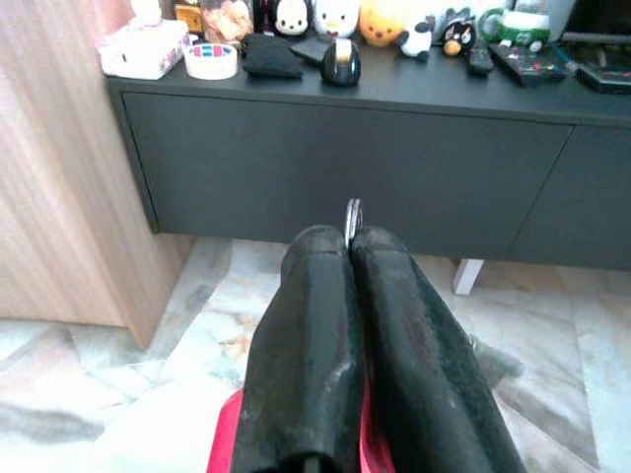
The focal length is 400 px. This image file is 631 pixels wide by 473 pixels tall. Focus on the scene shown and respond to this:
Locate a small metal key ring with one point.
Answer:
(351, 214)

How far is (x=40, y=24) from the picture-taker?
0.52 meters

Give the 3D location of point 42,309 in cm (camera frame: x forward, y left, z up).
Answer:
(82.4, 56.7, -15.3)

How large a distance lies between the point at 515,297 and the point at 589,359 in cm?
21.1

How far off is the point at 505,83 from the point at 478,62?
0.07 metres

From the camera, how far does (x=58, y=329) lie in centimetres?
93.1

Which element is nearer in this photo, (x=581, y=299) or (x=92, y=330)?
(x=92, y=330)

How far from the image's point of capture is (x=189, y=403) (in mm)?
826

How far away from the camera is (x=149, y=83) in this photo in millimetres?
651

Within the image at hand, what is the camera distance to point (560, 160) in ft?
2.29

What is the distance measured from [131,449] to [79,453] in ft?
0.31

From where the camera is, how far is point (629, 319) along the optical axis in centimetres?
102.7

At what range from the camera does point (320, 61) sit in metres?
0.73

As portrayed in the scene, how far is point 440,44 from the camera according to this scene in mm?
862

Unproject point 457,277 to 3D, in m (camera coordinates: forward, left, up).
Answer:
(1.046, -0.373, -0.109)

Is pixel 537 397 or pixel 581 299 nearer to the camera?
pixel 537 397

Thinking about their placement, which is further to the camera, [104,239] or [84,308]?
[84,308]

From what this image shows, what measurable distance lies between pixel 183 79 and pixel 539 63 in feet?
2.21
